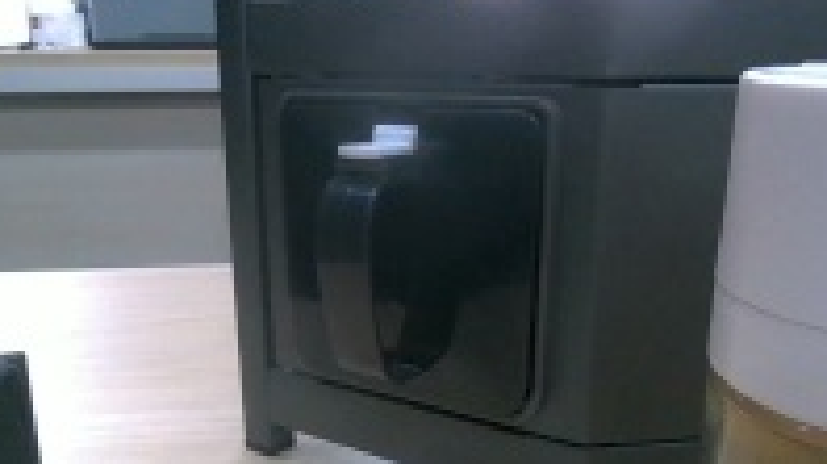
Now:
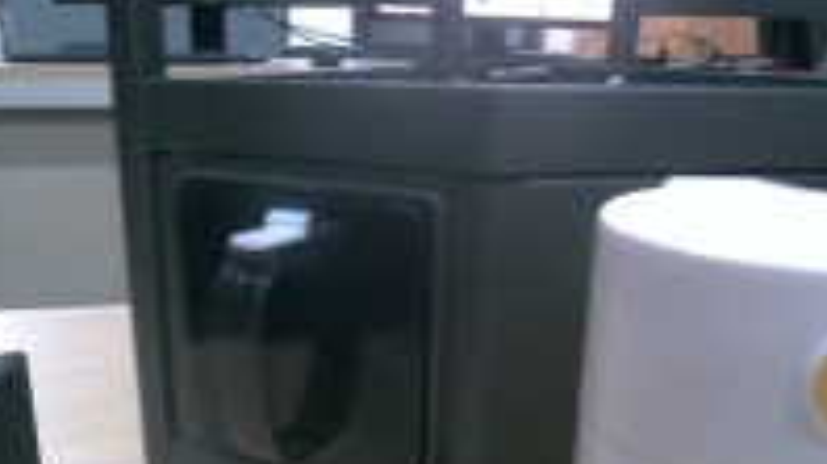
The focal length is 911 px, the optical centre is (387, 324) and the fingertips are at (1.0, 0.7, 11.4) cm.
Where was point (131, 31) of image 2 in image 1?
out of view
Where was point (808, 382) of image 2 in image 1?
out of view
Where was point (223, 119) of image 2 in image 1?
[327, 37]
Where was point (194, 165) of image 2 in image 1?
[297, 86]
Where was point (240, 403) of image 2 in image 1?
[346, 320]
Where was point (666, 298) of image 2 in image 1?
[823, 144]
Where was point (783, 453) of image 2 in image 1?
out of view
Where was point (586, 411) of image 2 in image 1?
[723, 284]
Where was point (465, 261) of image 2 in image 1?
[580, 169]
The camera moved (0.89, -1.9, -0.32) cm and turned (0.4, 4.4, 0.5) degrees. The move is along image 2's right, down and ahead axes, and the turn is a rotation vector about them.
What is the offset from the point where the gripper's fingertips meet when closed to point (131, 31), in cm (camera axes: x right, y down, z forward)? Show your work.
In image 1: out of view, so can't triangulate
Estimated depth ≈ 24.2 cm
Right of the camera = (x - centre x) × depth / focal length = (131 - 387) × 24.2 / 911 = -6.8 cm
Down from the camera = (y - centre y) × depth / focal length = (31 - 324) × 24.2 / 911 = -7.8 cm
Offset = (right, down, depth) - fingertips = (-6.8, -7.8, 24.2) - (1.0, 0.7, 11.4) = (-7.8, -8.5, 12.8) cm
If I closed now, would that point be between the fingertips? no
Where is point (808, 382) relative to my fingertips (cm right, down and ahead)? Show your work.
In image 1: out of view, so can't triangulate
Estimated depth ≈ 11.9 cm
Right of the camera = (x - centre x) × depth / focal length = (808 - 387) × 11.9 / 911 = 5.5 cm
Down from the camera = (y - centre y) × depth / focal length = (382 - 324) × 11.9 / 911 = 0.8 cm
Offset = (right, down, depth) - fingertips = (5.5, 0.8, 11.9) - (1.0, 0.7, 11.4) = (4.5, 0.1, 0.5) cm
If I closed now, would that point be between the fingertips? maybe
